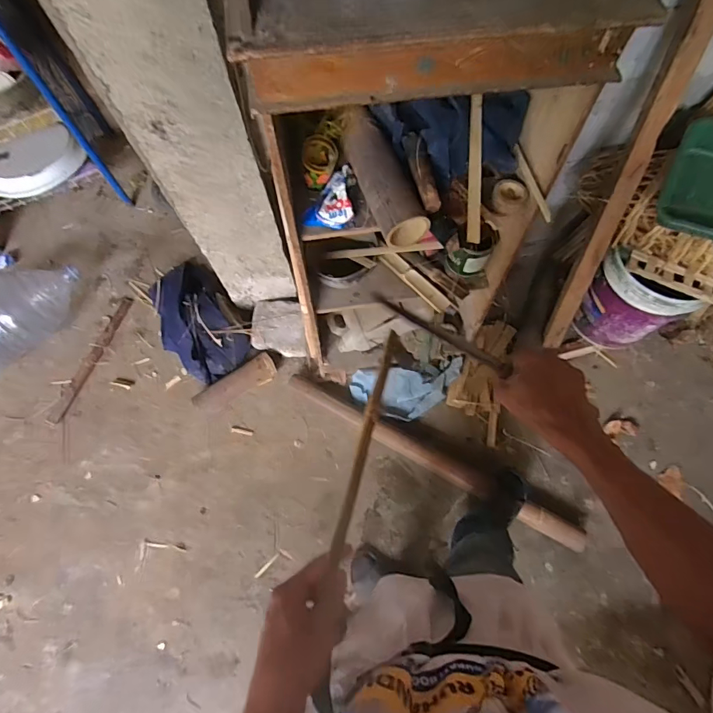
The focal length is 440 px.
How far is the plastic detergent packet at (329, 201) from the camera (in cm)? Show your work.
Edge pixels: (348, 165), (304, 227)
Real size: about 15.0 cm
Size in the image = sqrt((348 - 304)^2 + (227 - 165)^2) = 76 px
Distance from the camera = focal length * real size / size in the image = 440 * 15.0 / 76 = 86.8 cm
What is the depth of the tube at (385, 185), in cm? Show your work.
Edge pixels: (348, 107), (412, 245)
Real size: about 29.5 cm
Size in the image = sqrt((412 - 348)^2 + (245 - 107)^2) = 152 px
Distance from the camera = focal length * real size / size in the image = 440 * 29.5 / 152 = 85.4 cm
